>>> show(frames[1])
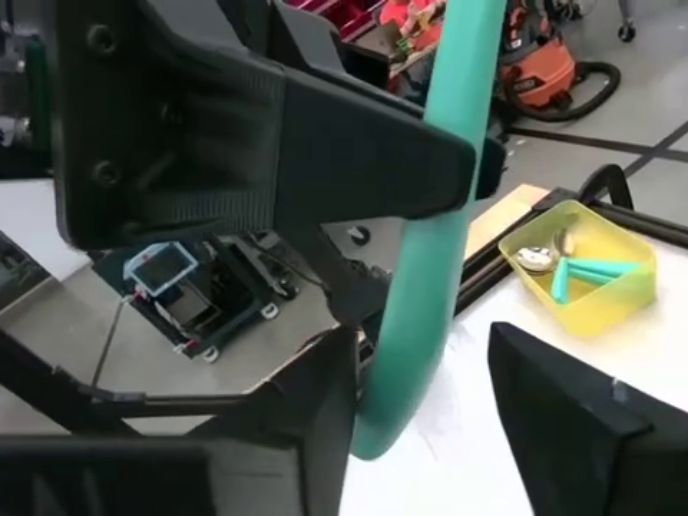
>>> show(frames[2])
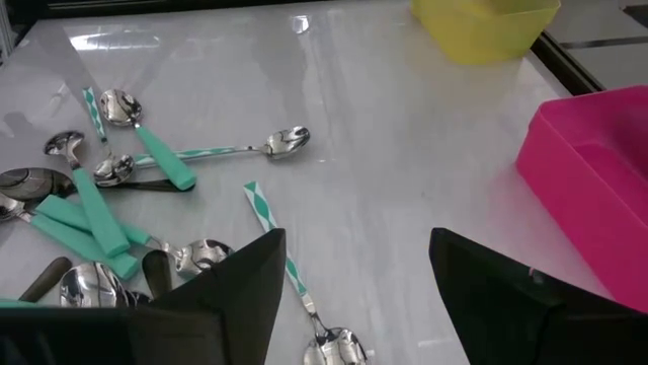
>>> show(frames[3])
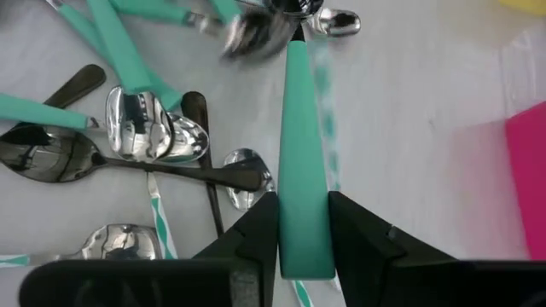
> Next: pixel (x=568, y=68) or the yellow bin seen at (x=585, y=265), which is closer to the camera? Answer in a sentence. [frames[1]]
Measured from the camera, the closer of pixel (x=568, y=68) and the yellow bin seen at (x=585, y=265) is the yellow bin seen at (x=585, y=265).
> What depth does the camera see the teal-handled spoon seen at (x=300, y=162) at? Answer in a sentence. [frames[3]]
The camera depth at the teal-handled spoon seen at (x=300, y=162) is 103mm.
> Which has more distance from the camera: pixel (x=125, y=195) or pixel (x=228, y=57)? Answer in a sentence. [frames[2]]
From the camera's viewpoint, the farther of pixel (x=228, y=57) and pixel (x=125, y=195) is pixel (x=228, y=57).
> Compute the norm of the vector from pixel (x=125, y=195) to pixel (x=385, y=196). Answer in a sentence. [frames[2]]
A string stretched from pixel (x=125, y=195) to pixel (x=385, y=196) would measure 247mm.
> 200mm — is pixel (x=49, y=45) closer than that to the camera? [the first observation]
yes
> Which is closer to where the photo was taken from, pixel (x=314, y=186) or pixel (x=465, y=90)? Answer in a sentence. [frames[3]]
Between pixel (x=465, y=90) and pixel (x=314, y=186), the nearer to the camera turns out to be pixel (x=314, y=186).
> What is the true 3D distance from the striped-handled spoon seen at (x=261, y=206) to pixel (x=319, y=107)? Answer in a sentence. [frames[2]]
A straight line from the striped-handled spoon seen at (x=261, y=206) to pixel (x=319, y=107) would be 151mm long.
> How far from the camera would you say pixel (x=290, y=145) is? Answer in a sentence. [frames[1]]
The z-distance from the camera to pixel (x=290, y=145) is 92mm.
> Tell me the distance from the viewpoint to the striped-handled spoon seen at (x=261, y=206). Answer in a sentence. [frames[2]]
Looking through the camera, the striped-handled spoon seen at (x=261, y=206) is about 290mm away.
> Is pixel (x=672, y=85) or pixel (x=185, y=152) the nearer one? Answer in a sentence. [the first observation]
Between pixel (x=185, y=152) and pixel (x=672, y=85), the nearer to the camera turns out to be pixel (x=185, y=152).
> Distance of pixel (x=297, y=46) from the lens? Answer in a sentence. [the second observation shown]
The camera sees pixel (x=297, y=46) at a depth of 460mm.
